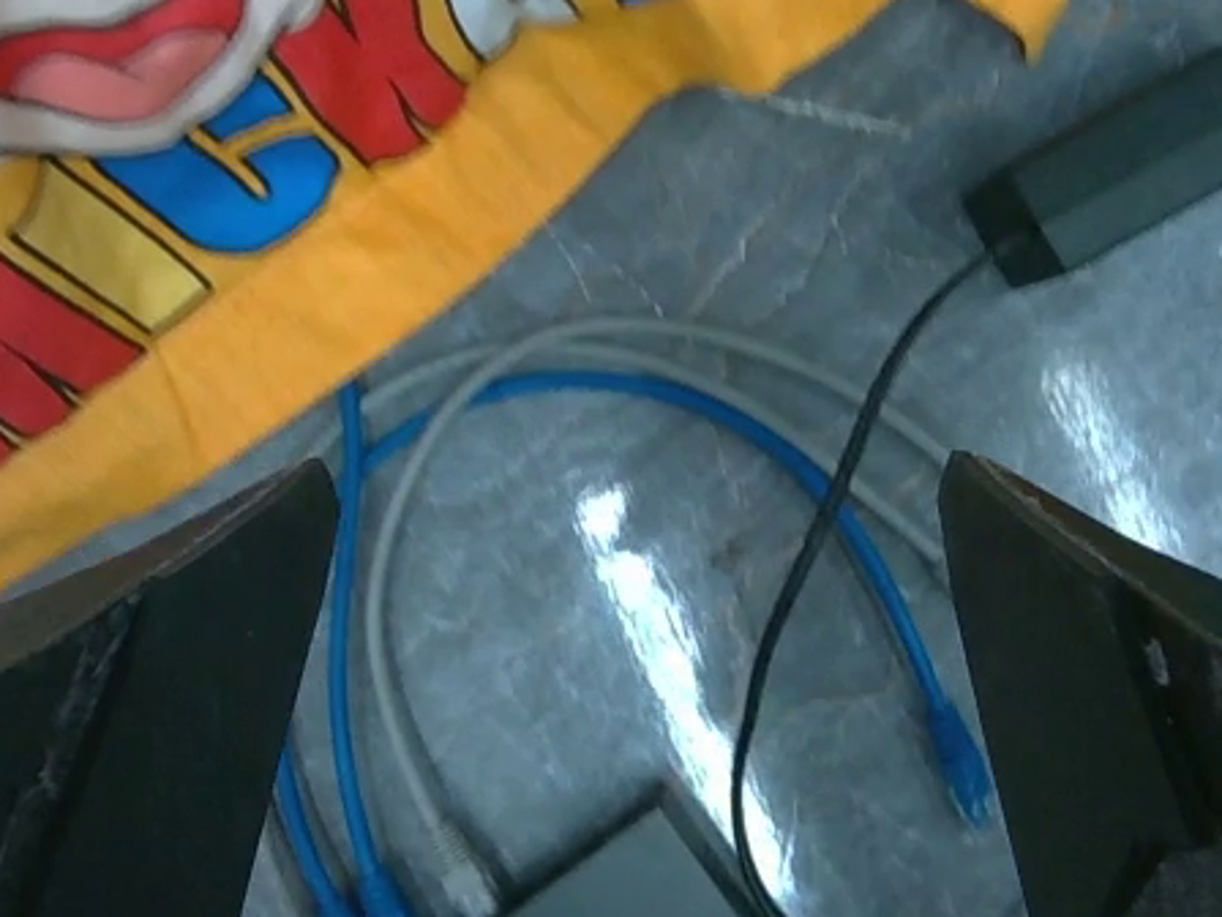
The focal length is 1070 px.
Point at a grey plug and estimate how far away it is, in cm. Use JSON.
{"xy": [459, 877], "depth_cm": 34.6}
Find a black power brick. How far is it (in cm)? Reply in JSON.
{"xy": [1176, 132], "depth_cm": 30.5}
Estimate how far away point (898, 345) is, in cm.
35.4
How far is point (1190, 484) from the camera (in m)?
0.350
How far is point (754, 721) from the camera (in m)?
0.357
